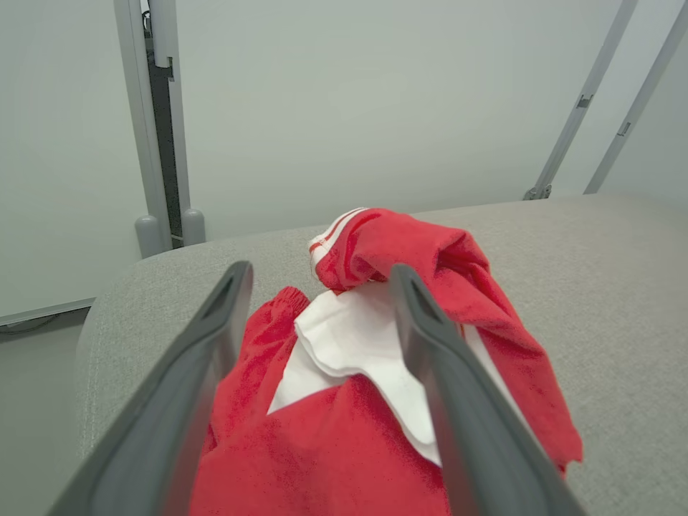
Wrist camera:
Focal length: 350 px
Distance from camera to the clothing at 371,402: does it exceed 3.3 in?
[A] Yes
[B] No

A

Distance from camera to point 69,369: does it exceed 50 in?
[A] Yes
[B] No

B

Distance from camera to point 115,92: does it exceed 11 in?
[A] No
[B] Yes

B

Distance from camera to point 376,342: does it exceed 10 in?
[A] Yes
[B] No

B

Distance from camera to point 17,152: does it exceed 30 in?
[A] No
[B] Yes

A

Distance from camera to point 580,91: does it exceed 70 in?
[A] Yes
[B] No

B

